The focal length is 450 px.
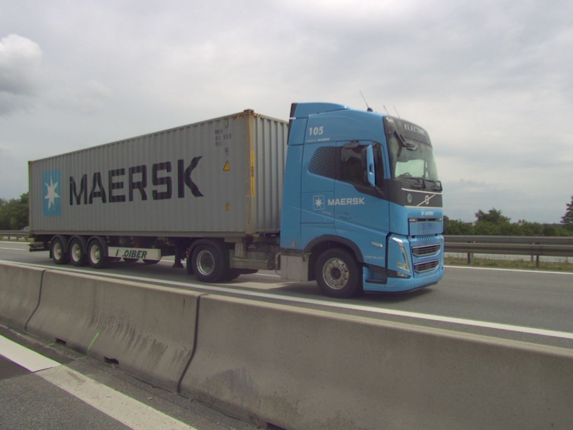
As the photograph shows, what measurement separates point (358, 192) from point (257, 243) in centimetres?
260

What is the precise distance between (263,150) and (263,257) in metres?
2.30

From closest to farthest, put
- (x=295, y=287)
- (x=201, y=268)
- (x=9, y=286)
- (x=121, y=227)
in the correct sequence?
(x=9, y=286), (x=295, y=287), (x=201, y=268), (x=121, y=227)

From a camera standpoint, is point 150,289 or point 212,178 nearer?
point 150,289

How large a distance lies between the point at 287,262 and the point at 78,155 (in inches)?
375

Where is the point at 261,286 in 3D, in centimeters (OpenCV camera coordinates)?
(-57, 155, 990)

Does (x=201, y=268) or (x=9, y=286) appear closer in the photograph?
(x=9, y=286)

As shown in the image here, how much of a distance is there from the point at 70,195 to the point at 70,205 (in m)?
0.35

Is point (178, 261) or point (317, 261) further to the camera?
point (178, 261)

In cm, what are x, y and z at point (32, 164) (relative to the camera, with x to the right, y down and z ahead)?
(-1017, -197, 1736)

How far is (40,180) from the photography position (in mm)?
16912

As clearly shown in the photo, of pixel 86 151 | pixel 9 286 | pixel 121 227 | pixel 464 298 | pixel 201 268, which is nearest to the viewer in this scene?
pixel 9 286

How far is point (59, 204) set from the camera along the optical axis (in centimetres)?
1595

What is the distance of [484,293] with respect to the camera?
9.32 m

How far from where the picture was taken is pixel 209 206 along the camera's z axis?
38.4 ft

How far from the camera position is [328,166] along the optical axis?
37.9ft

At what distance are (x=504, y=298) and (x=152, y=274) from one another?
862cm

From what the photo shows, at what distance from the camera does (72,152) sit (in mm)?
15212

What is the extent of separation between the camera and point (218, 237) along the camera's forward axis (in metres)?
10.7

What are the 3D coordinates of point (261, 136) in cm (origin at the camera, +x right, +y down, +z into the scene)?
(-58, -172, 1006)

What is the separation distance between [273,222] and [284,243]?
55 cm

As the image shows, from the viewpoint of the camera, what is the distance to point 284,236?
952 cm

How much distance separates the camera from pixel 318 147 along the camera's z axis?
945cm
